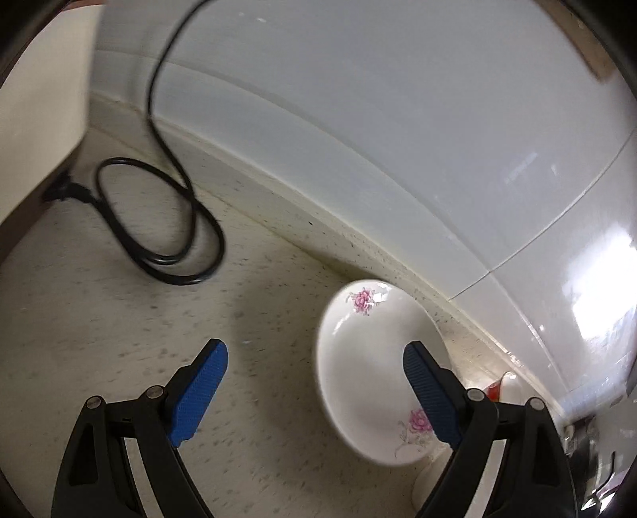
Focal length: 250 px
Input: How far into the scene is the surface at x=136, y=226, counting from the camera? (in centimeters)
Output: 14.1 cm
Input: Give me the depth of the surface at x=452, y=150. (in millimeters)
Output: 133 mm
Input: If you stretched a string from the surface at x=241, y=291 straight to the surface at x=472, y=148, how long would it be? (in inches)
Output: 7.4 in
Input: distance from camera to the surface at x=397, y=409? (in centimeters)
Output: 17.3 cm
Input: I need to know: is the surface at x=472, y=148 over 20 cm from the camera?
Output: No
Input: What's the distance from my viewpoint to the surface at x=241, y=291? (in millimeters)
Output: 164 mm
